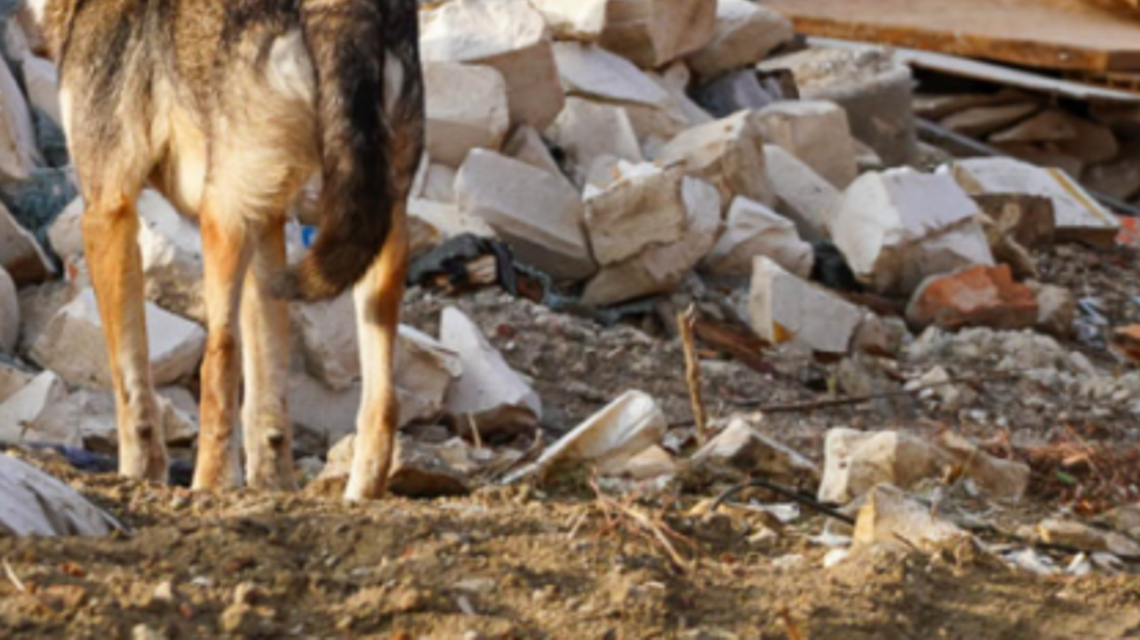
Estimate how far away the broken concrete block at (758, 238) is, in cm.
1215.6
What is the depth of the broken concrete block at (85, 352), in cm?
979.7
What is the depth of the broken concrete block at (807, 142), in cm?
1321.1
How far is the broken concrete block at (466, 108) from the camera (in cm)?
1190.6
